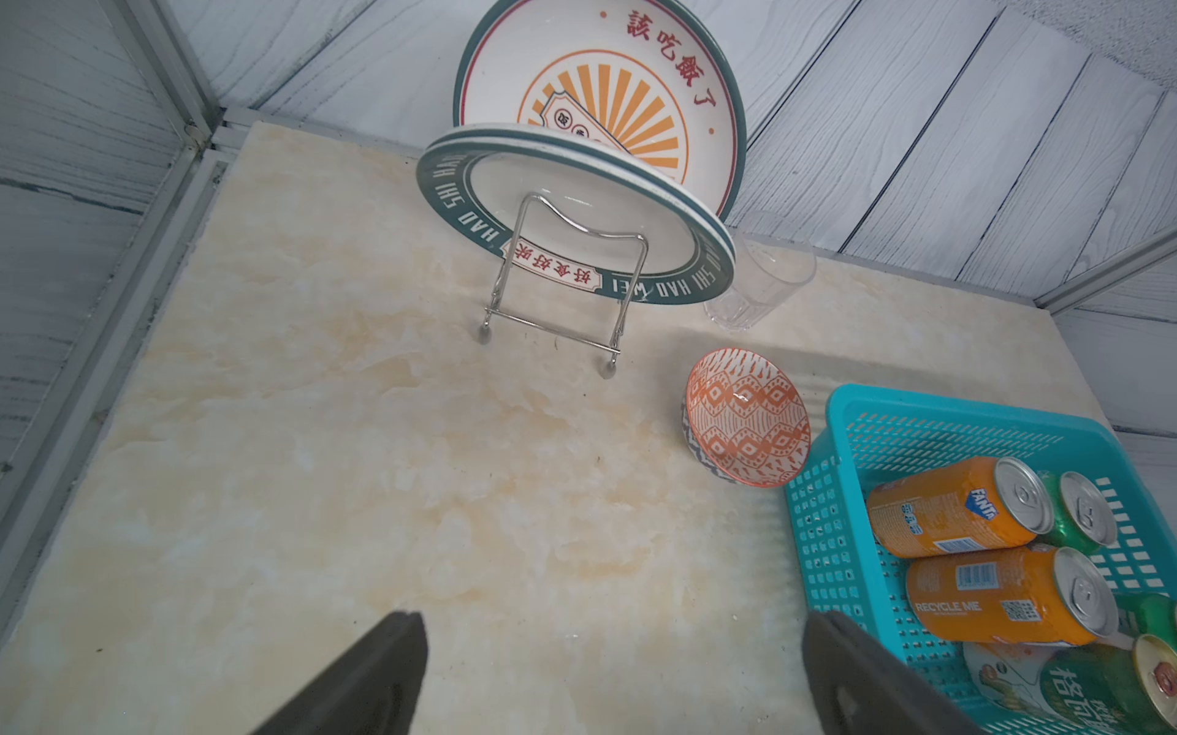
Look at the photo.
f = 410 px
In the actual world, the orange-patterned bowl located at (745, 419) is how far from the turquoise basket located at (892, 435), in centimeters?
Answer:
12.1 cm or so.
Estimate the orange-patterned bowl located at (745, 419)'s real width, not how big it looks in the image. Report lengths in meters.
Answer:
My estimate is 0.108 m.
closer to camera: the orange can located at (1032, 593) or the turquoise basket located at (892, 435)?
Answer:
Closer: the orange can
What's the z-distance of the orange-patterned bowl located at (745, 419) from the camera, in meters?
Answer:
0.382 m.
